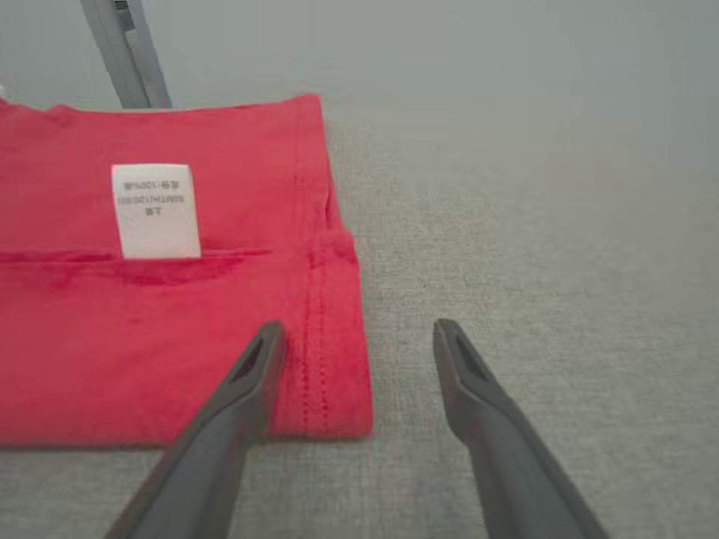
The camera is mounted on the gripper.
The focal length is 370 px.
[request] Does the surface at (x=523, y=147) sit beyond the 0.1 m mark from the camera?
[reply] Yep
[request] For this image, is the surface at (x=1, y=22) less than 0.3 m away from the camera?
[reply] Nope
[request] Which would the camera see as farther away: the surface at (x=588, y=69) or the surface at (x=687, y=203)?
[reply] surface at (x=588, y=69)
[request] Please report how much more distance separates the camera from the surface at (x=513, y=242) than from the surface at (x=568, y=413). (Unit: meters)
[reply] 0.059
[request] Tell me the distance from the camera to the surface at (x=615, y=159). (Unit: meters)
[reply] 0.255
